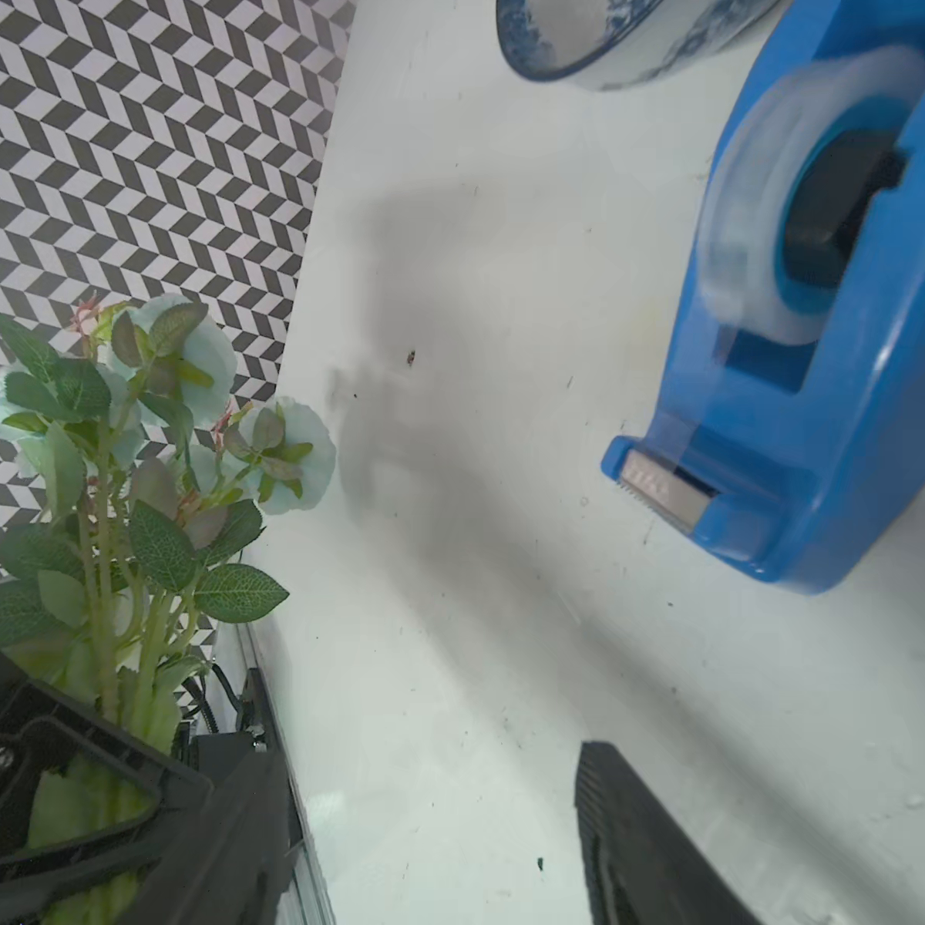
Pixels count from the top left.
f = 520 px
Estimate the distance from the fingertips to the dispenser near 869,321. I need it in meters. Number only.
0.116

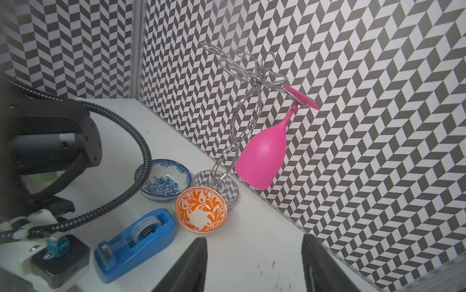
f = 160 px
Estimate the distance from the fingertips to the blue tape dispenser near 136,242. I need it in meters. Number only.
0.286

